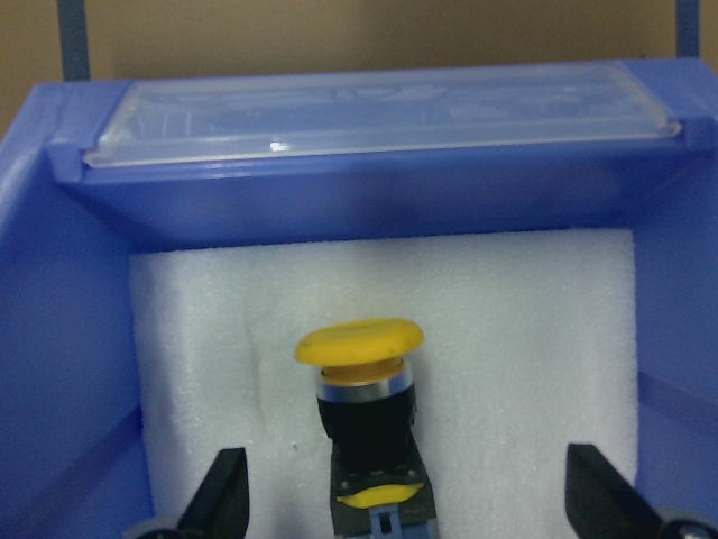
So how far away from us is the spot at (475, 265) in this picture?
Roughly 17.5cm.

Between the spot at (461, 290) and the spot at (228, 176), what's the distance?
Roughly 8.5cm.

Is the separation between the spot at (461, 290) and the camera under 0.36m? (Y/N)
Y.

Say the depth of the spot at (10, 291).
Roughly 11.1cm.

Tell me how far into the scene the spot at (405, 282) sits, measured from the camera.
Roughly 17.4cm.

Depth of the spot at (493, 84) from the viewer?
Roughly 15.0cm.

